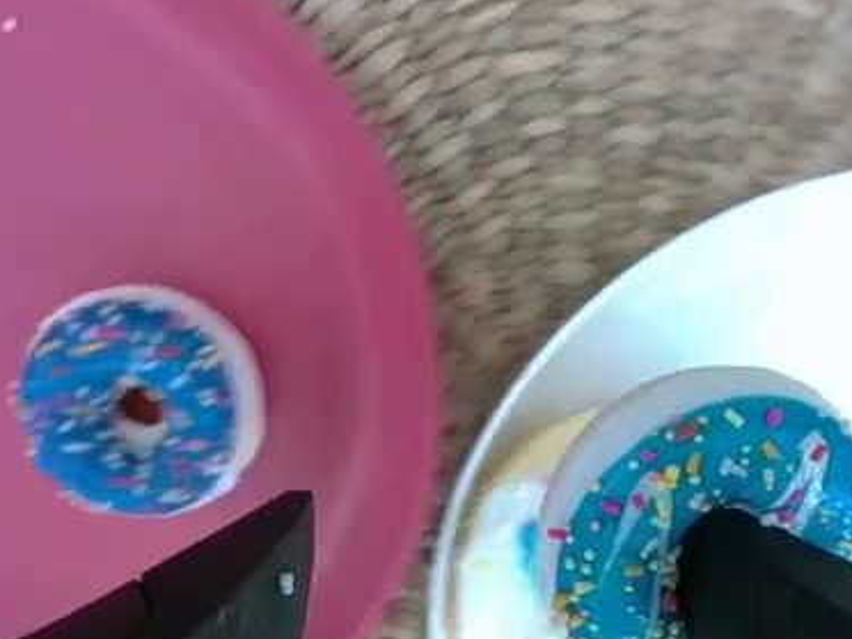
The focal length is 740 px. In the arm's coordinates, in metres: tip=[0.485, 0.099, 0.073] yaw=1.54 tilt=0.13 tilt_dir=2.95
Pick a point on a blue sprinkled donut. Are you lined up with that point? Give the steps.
Blue sprinkled donut: pixel (633, 539)
Going straight down, the gripper lands at: (472, 446)
Offset right in the picture: about 0.017 m
Offset up in the picture: about 0.003 m
Picture right, in the arm's axes = (cos(yaw), sin(yaw)) = (cos(1.54), sin(1.54)) = (0.031, 1.000)
Picture up, in the arm's axes = (-sin(yaw), cos(yaw)) = (-1.000, 0.031)
Move = offset right * picture right + offset up * picture up = 0.017 * (0.031, 1.000) + 0.003 * (-1.000, 0.031) = (-0.002, 0.017) m
New position = tip + move = (0.485, 0.099) + (-0.002, 0.017) = (0.483, 0.116) m
Distance to move = sqrt((-0.002)^2 + 0.017^2) = 0.017 m
Lined up (within 0.02 m)? 0.017 < 0.02, so yes
